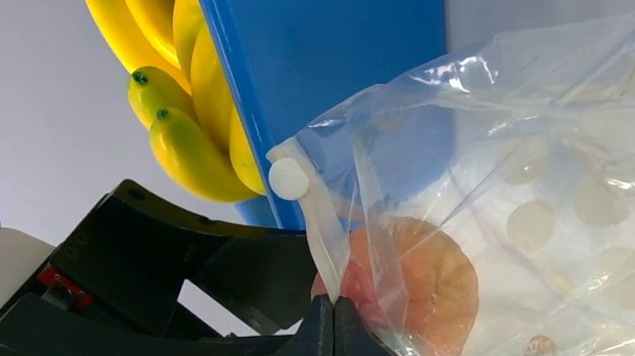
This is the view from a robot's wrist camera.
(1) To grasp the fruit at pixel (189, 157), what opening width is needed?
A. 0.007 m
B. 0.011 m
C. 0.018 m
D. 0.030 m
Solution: D
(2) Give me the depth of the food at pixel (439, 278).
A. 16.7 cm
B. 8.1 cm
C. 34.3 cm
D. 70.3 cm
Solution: A
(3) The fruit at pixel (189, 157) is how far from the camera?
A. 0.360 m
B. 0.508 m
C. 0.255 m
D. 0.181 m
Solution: C
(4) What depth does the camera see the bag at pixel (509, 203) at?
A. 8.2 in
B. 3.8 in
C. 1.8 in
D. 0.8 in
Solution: A
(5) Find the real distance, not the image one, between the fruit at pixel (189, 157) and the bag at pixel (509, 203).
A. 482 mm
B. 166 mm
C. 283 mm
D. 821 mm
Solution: B
